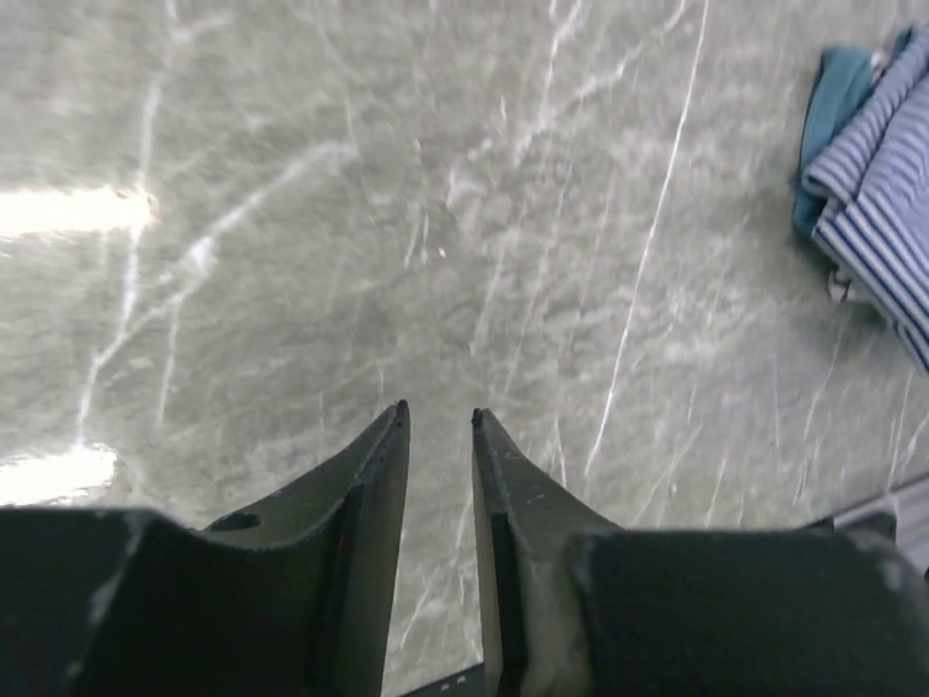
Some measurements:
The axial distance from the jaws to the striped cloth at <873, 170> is 28.5 cm.
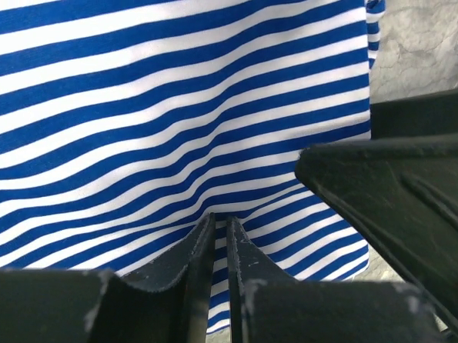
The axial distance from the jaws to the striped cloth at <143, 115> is 1.4 cm.
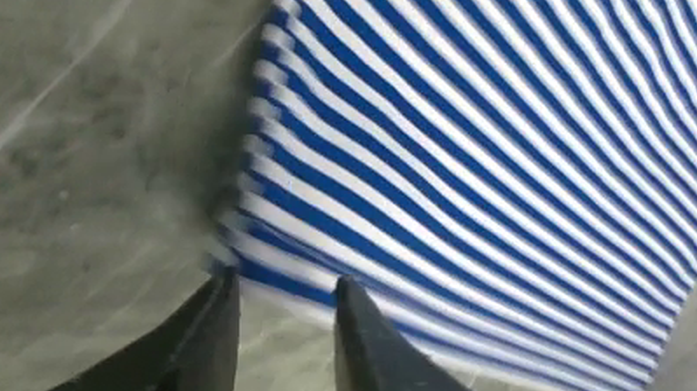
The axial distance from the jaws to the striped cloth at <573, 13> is 12.7 cm.
